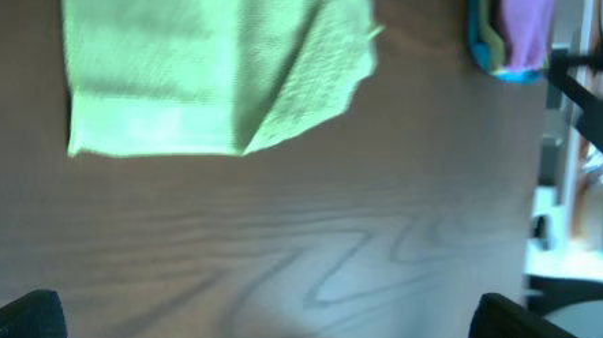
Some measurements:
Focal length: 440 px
For the spot at pixel <491, 236> and the spot at pixel <38, 131>, which is farther from the camera? the spot at pixel <491, 236>
For the spot at pixel <138, 150> and the spot at pixel <349, 333>, which is farther from the camera? the spot at pixel <349, 333>
For the spot at pixel <124, 168> and the spot at pixel <599, 282>, which is farther from the camera? the spot at pixel <599, 282>
Tell me the distance from the viewpoint to the spot at pixel <70, 295>. I need it in millimetres. 221 millimetres
